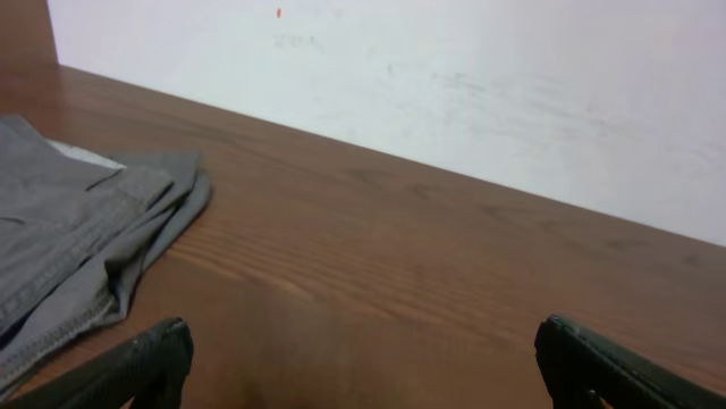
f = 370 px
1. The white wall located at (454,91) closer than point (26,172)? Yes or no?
No
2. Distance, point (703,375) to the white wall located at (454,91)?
0.441 m or so.
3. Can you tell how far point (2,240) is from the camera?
Around 0.257 m.
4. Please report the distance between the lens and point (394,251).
0.406 m or so.
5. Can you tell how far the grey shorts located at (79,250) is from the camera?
Maybe 0.265 m.
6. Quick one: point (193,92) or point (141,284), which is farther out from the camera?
Probably point (193,92).
